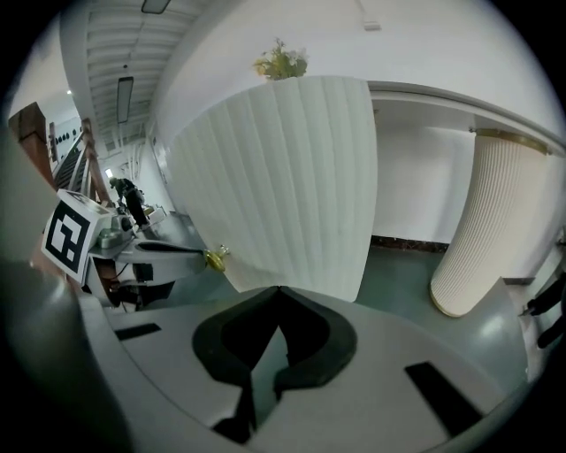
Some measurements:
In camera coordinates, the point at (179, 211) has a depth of 117.1 in.
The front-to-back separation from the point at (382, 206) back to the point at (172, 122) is 26.2 in.
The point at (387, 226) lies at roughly 28.0 in from the camera.
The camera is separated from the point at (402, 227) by 26.0 in.
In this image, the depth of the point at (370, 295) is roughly 22.2 in.
